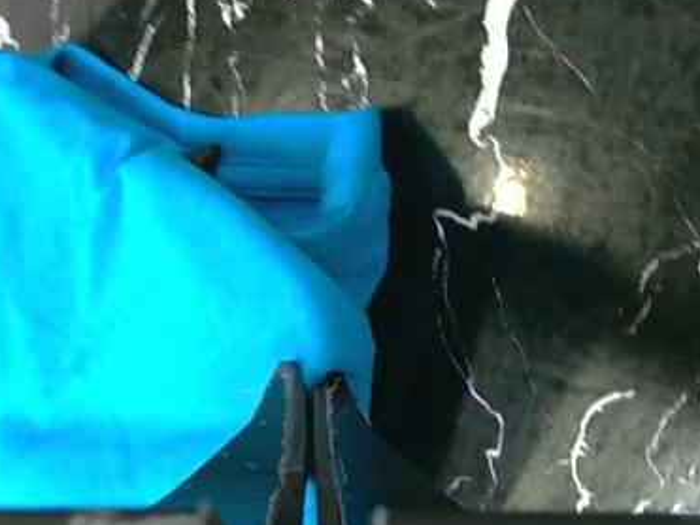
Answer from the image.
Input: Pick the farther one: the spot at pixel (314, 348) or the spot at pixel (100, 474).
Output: The spot at pixel (100, 474)
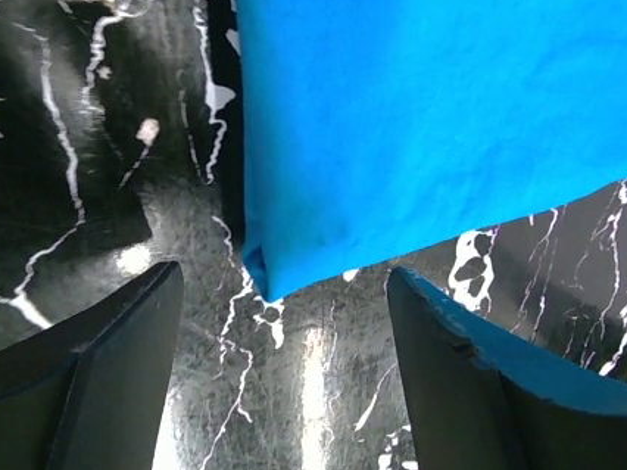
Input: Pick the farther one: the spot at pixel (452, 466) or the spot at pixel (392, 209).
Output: The spot at pixel (392, 209)
